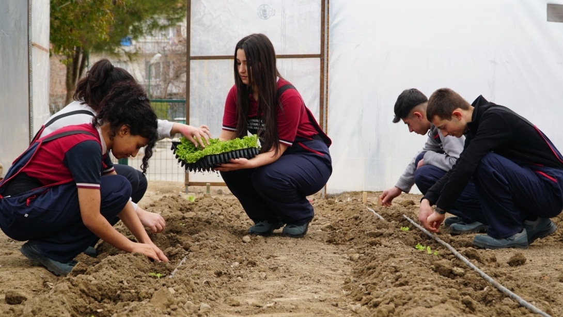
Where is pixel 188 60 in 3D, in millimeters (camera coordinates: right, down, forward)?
(-1253, -1316, 7711)

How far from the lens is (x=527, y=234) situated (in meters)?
4.23

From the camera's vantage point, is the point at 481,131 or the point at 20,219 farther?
the point at 481,131

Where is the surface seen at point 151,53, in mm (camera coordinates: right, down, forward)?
(-7773, -6265, 34188)

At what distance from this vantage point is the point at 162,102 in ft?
43.3

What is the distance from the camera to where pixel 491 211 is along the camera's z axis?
4176 millimetres

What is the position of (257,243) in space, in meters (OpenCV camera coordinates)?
(-0.18, 0.64, 4.30)

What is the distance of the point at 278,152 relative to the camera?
4.41m

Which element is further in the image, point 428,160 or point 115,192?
point 428,160

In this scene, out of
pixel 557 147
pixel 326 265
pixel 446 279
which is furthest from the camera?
pixel 557 147

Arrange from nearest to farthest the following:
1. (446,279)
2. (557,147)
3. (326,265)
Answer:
(446,279) < (326,265) < (557,147)

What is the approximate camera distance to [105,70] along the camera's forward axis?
3623mm

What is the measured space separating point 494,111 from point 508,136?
21cm

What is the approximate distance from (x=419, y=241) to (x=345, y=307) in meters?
1.64

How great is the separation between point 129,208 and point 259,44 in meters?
1.57

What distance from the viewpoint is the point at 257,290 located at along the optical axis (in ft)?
10.2

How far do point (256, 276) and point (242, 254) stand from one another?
52 cm

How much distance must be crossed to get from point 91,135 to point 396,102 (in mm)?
2655

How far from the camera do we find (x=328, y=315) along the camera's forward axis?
269 cm

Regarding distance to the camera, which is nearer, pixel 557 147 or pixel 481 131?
pixel 481 131

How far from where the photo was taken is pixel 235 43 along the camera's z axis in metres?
7.61

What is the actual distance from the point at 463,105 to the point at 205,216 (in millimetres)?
2505

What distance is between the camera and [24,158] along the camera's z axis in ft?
10.9
